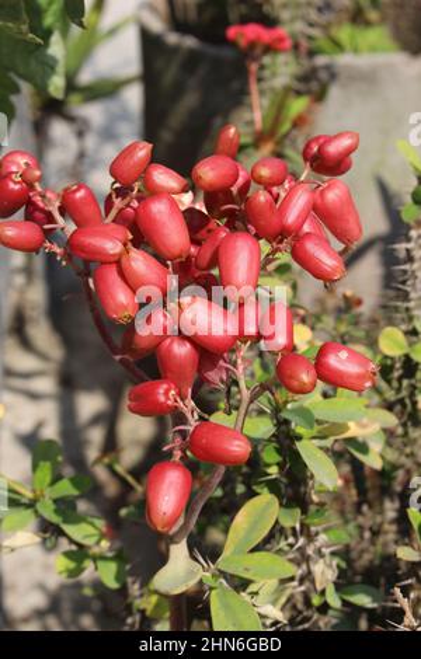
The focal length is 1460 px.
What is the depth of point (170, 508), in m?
0.400
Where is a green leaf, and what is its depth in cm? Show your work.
Position in the image: (257, 565)
Edge pixels: (218, 562), (295, 568)
Apparent span = √((295 - 218)² + (568 - 562)²) = 77 px
Physical span ≈ 2.3 cm
Distance = focal length · physical span / apparent span = 1460 · 2.3 / 77 = 43.6 cm
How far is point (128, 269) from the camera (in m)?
0.405
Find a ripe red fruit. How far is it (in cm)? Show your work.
Position in the image: (167, 494)
Edge pixels: (159, 530), (173, 463)
Apparent span = √((173 - 159)² + (530 - 463)²) = 68 px
Physical span ≈ 1.9 cm
Distance = focal length · physical span / apparent span = 1460 · 1.9 / 68 = 40.8 cm
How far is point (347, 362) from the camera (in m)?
0.407
